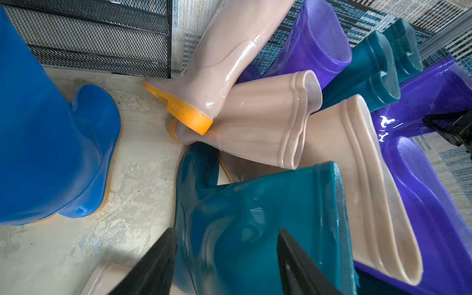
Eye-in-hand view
Q: Align with the beige boot at pixel <244, 22>: left or right?
A: right
Q: which way in the cam pic up or down so the jaws face the beige boot at pixel <244, 22>
A: up
Q: How far must the jaws travel forward to reach the level of the beige boot at pixel <244, 22>?
A: roughly 22.8 centimeters
